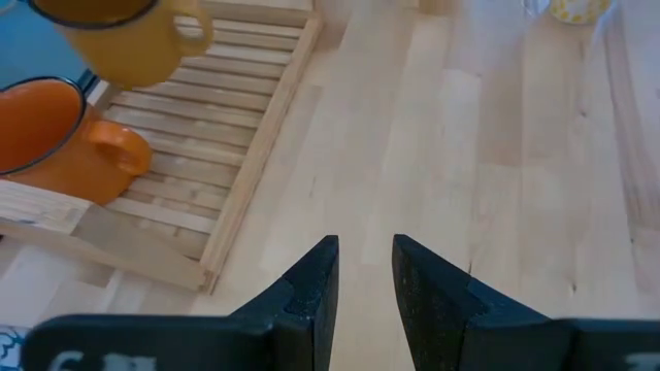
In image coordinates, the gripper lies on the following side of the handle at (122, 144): right.
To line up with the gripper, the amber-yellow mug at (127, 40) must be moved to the right in this image.
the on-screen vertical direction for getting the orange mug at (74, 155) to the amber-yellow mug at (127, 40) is up
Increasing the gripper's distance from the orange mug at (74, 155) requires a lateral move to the right.
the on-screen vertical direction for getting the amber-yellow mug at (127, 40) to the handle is down
